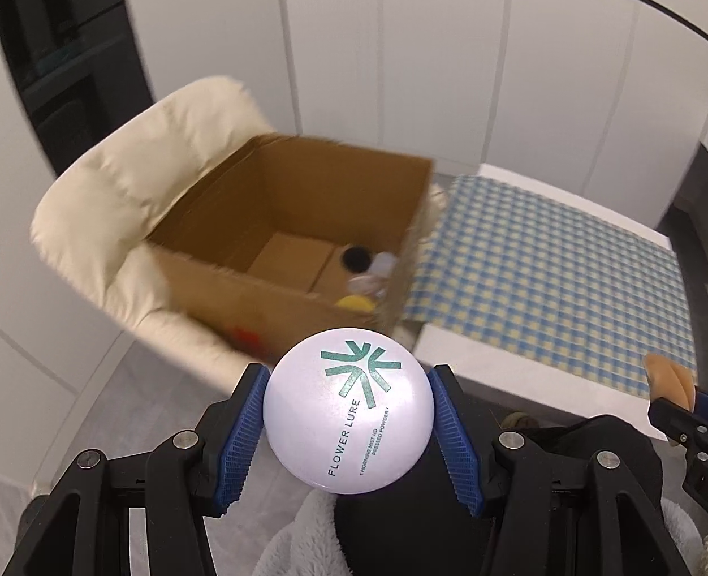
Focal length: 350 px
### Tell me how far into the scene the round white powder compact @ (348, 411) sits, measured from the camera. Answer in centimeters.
10.3 centimeters

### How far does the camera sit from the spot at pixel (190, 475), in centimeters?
6.5 centimeters

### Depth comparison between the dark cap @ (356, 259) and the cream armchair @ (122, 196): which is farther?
the dark cap

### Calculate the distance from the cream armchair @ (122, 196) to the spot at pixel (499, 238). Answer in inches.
26.0 inches

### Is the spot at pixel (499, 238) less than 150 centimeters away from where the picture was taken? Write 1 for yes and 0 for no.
1

